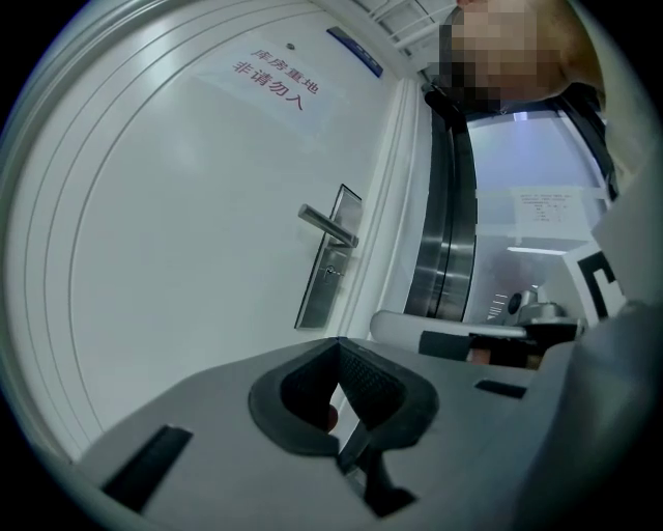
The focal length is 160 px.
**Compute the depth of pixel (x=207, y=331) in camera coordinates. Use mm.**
203

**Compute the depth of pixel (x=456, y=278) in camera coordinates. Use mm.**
504

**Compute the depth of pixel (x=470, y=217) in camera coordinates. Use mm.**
514

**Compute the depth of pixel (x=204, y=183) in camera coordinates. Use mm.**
183

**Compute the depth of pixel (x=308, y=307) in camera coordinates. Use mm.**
309

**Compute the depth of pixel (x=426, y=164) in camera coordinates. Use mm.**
548

